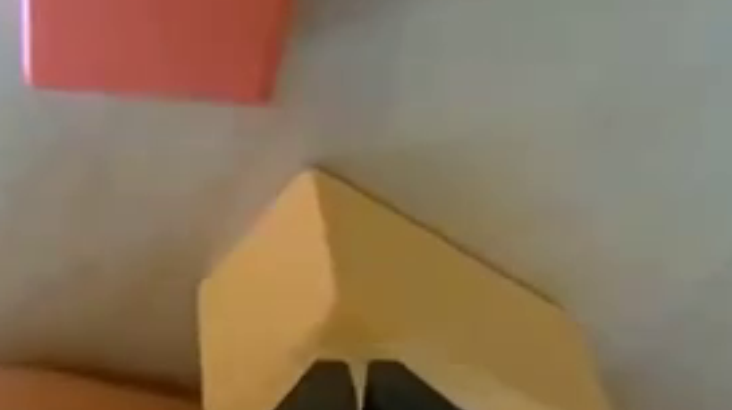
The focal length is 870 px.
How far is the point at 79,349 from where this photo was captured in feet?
0.48

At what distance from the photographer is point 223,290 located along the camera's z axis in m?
0.13

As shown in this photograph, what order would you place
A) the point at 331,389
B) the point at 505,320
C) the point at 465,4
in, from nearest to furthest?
the point at 331,389, the point at 465,4, the point at 505,320

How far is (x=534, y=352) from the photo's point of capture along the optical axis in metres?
0.14

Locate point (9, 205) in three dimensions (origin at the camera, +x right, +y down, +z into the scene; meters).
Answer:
(-0.053, 0.000, 0.124)

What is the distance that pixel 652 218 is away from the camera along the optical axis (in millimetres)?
152

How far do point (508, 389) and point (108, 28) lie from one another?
0.07 metres

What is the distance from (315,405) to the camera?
0.293 ft

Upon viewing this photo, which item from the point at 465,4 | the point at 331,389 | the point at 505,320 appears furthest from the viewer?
the point at 505,320

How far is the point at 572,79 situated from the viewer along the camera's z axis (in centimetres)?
13.0

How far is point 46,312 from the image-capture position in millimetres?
139

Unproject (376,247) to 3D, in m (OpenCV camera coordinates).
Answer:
(0.001, 0.006, 0.127)

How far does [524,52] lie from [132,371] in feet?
0.28

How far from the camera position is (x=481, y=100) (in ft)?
0.42

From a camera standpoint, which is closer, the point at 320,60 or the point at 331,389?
the point at 331,389

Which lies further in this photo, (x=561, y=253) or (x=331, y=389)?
(x=561, y=253)

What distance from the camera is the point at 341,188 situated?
0.431ft

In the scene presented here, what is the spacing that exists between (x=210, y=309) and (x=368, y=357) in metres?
0.03

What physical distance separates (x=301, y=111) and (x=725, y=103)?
65 mm

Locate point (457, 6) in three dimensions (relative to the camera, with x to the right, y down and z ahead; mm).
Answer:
(12, -26, 119)

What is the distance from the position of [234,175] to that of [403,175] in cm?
2.6

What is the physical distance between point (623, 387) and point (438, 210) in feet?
0.23

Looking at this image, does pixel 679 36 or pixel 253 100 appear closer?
pixel 253 100
